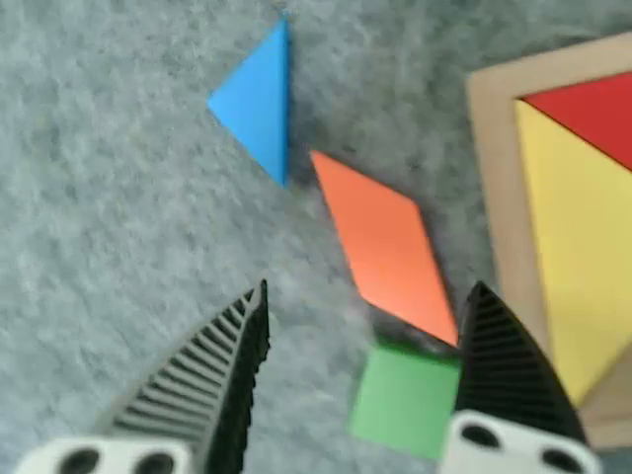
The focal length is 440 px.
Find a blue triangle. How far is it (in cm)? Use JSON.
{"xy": [258, 98], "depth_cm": 13.4}
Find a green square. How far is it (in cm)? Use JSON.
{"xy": [405, 399], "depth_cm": 14.4}
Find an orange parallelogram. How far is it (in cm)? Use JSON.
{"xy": [386, 241], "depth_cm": 13.6}
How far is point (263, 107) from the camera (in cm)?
13.4
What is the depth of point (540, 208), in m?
0.130
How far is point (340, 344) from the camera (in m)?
0.154
